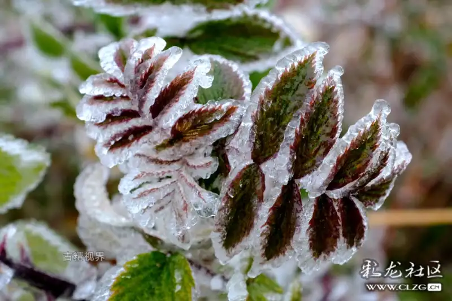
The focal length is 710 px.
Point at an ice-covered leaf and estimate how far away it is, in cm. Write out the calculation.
Pixel: (240, 38)
Edges: (167, 36), (300, 43)
Span in pixels = sqrt((300 - 167)^2 + (43 - 36)^2) = 133 px
Physical span ≈ 4.0 cm
Depth = focal length * physical span / span in pixels = 710 * 4.0 / 133 = 21.4 cm
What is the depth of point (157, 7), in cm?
19.4
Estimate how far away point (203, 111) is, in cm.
15.8
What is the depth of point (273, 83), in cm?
15.8
